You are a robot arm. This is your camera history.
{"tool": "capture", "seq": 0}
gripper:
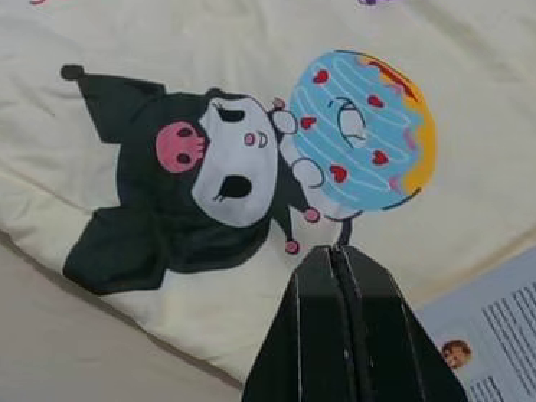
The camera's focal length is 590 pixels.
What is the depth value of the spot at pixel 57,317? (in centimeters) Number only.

41.4

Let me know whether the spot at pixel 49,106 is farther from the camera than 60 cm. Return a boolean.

false

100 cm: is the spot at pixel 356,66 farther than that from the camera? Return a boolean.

false

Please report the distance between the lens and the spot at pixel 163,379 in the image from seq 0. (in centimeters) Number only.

38.8

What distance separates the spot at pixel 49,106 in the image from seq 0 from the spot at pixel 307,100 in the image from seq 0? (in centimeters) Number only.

19.3

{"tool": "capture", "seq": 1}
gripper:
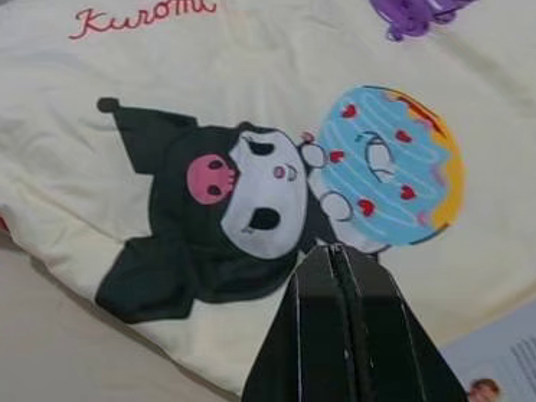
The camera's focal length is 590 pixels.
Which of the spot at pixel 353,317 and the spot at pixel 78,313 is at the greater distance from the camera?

spot at pixel 78,313

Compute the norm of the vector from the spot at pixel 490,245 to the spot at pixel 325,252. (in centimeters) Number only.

32.1

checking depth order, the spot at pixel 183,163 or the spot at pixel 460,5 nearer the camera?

spot at pixel 183,163

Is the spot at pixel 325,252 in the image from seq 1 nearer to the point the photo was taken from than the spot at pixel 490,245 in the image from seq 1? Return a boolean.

true

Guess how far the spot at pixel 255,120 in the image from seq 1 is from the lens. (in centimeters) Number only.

46.7

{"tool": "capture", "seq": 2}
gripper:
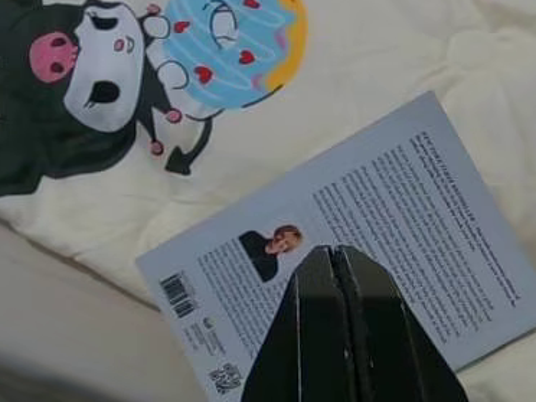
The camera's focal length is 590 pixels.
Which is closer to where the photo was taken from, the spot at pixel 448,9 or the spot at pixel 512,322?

spot at pixel 512,322

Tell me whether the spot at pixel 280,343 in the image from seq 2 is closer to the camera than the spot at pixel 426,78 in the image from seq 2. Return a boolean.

true

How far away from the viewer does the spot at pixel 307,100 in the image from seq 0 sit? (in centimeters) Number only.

44.6

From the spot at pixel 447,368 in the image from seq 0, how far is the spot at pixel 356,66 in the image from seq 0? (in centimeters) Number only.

40.9

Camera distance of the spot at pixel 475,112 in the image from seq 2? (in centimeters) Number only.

36.7

